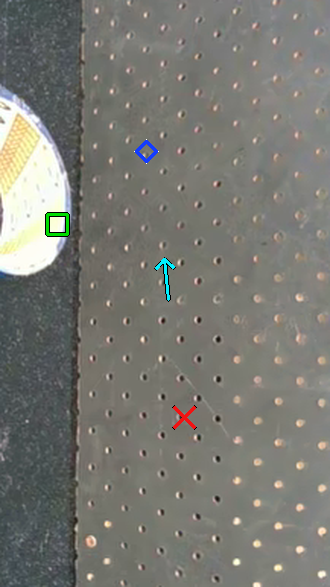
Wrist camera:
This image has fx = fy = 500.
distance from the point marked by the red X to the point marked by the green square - 14.8 centimetres
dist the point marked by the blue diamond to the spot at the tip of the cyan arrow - 7.9 centimetres
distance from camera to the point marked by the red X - 32.4 centimetres
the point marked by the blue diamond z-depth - 35.9 centimetres
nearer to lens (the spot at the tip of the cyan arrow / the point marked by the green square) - the point marked by the green square
